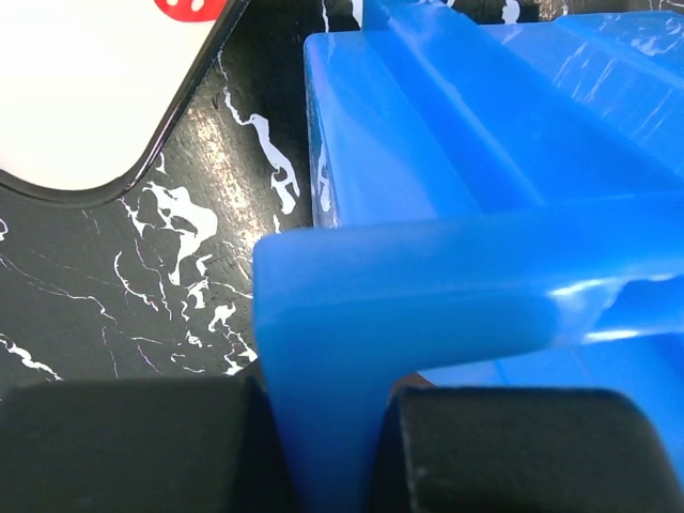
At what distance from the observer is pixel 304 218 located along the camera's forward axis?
22.4 cm

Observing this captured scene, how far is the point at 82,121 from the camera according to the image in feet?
0.57

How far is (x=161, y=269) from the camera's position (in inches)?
8.83

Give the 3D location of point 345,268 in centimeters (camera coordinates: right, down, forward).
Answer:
(0.0, 0.1, 5.2)

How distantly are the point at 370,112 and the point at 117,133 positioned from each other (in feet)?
0.41

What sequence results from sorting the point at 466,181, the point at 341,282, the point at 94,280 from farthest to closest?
the point at 94,280
the point at 466,181
the point at 341,282

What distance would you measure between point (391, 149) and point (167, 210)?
0.15 metres

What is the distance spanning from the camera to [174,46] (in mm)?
166

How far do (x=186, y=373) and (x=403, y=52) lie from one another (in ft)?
0.74

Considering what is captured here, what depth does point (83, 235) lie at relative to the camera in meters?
0.21

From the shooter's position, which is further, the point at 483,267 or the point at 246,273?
the point at 246,273

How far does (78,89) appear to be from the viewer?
169mm

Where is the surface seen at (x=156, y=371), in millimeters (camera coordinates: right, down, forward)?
(-116, 69, 257)

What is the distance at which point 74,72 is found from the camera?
167mm

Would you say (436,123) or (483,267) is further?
(436,123)

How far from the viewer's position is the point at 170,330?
0.24m

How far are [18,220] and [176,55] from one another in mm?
115

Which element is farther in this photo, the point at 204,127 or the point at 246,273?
the point at 246,273

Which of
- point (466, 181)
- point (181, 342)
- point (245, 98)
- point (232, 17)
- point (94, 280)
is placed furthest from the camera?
point (181, 342)

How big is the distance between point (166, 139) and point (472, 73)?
5.16 inches

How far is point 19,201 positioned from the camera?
7.68 inches

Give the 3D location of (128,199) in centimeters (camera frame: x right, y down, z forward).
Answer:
(-10.6, -3.0, 20.3)

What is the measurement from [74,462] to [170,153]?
0.18m
